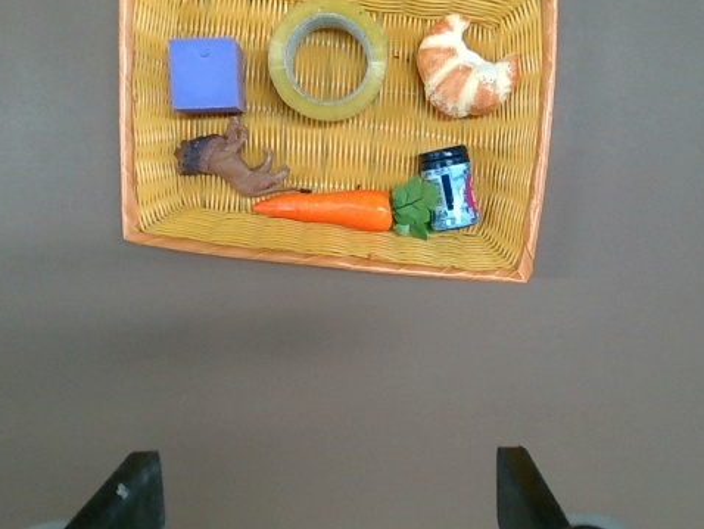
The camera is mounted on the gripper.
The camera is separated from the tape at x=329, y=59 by 57 cm.
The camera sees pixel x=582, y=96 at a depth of 57 cm.
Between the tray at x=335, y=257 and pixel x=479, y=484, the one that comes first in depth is the tray at x=335, y=257.
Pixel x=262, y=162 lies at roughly 58 cm from the camera.
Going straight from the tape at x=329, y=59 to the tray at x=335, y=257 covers 20 cm.
